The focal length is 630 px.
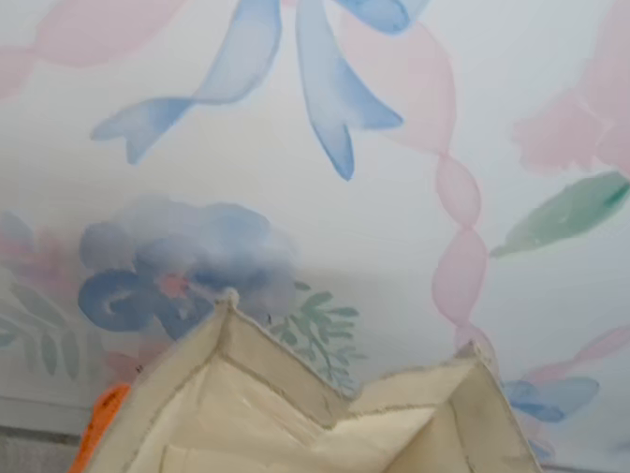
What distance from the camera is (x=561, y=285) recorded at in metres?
0.488

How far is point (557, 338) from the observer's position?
52.9cm

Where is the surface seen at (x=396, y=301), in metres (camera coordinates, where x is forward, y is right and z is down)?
(0.473, 0.051, 0.040)

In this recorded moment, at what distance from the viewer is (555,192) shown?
428mm

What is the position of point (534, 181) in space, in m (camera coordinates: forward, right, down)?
(0.418, 0.128, -0.034)

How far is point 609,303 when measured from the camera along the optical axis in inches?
20.04

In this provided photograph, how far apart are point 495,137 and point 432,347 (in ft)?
0.597

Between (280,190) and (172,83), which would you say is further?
(280,190)

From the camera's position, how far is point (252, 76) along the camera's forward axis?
32.9 cm

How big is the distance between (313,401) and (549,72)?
0.209 meters

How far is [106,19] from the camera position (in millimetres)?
289

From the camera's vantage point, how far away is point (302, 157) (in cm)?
37.3

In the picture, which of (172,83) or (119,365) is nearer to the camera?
(172,83)

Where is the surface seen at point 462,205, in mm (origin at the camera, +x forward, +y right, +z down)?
(421, 87, -20)

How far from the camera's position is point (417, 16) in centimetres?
32.6

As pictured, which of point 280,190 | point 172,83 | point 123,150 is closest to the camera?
point 172,83

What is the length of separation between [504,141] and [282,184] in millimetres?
130

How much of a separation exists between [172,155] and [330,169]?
0.095m

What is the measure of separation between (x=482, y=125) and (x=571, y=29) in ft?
0.210

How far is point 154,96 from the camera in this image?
1.064ft

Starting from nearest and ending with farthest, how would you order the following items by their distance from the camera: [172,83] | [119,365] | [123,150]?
[172,83], [123,150], [119,365]

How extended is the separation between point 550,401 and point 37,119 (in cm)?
46.4
